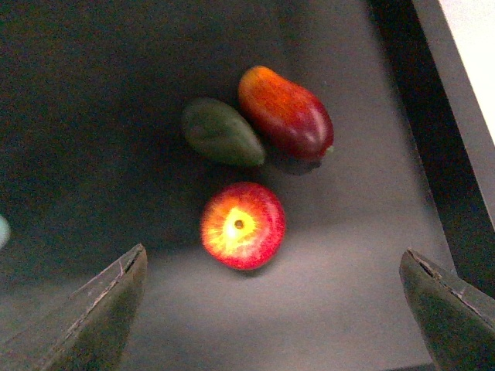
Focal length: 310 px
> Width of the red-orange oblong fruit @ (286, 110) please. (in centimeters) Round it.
Approx. 6 cm
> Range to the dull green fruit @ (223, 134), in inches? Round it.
Approx. 12 in
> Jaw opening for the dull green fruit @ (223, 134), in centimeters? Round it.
Approx. 6 cm
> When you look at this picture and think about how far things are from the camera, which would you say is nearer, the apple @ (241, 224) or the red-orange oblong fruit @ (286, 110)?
The apple
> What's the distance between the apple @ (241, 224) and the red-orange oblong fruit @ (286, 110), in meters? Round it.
Approx. 0.12 m
